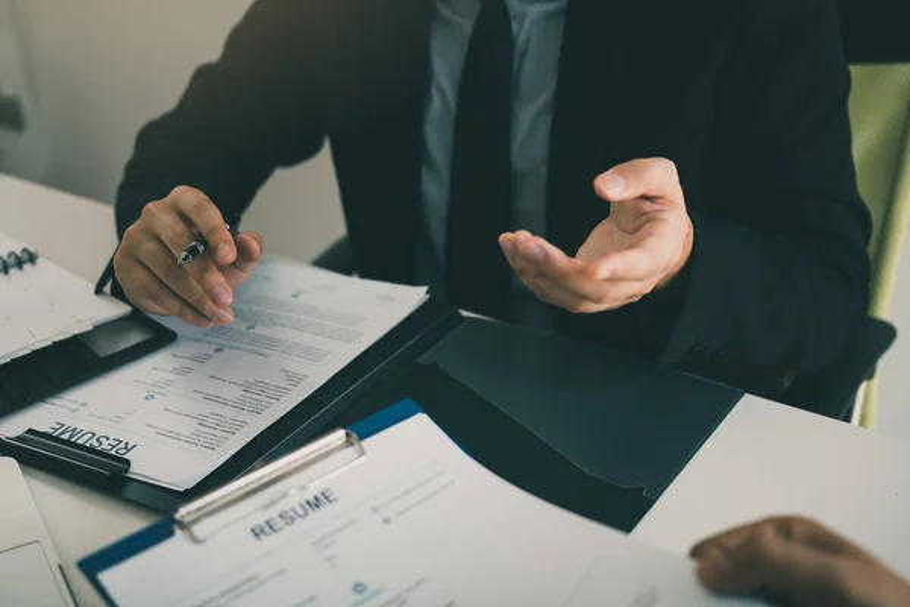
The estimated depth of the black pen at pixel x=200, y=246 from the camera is 1069 millimetres.
